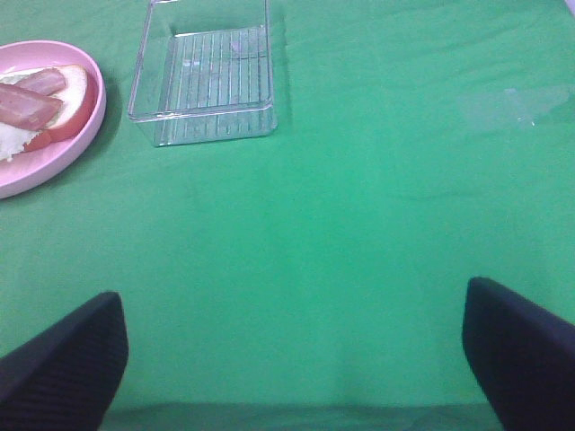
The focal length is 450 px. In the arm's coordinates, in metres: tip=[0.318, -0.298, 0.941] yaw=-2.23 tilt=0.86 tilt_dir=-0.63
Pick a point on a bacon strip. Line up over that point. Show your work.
Bacon strip: at (27, 109)
Spot straight below the gripper: (290, 394)
Gap right in the picture: about -0.251 m
Gap up in the picture: about 0.255 m
Picture right, in the arm's axes = (cos(yaw), sin(yaw)) = (cos(-2.23), sin(-2.23)) = (-0.612, -0.790)
Picture up, in the arm's axes = (-sin(yaw), cos(yaw)) = (0.790, -0.612)
Move = gap right * picture right + gap up * picture up = -0.251 * (-0.612, -0.790) + 0.255 * (0.790, -0.612) = (0.355, 0.042) m
Goal = tip + move = (0.318, -0.298) + (0.355, 0.042) = (0.673, -0.256) m
Length of the move = sqrt(0.355^2 + 0.042^2) = 0.357 m
Lined up before moving (within 0.02 m)? 0.357 >= 0.02, so no
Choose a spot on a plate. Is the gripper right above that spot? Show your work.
Plate: at (32, 168)
Spot straight below the gripper: (290, 394)
Gap right in the picture: about -0.241 m
Gap up in the picture: about 0.200 m
Picture right, in the arm's axes = (cos(yaw), sin(yaw)) = (cos(-2.23), sin(-2.23)) = (-0.612, -0.790)
Picture up, in the arm's axes = (-sin(yaw), cos(yaw)) = (0.790, -0.612)
Move = gap right * picture right + gap up * picture up = -0.241 * (-0.612, -0.790) + 0.200 * (0.790, -0.612) = (0.305, 0.068) m
Goal = tip + move = (0.318, -0.298) + (0.305, 0.068) = (0.623, -0.230) m
Length of the move = sqrt(0.305^2 + 0.068^2) = 0.312 m
Lined up (within 0.02 m)? 0.312 >= 0.02, so no
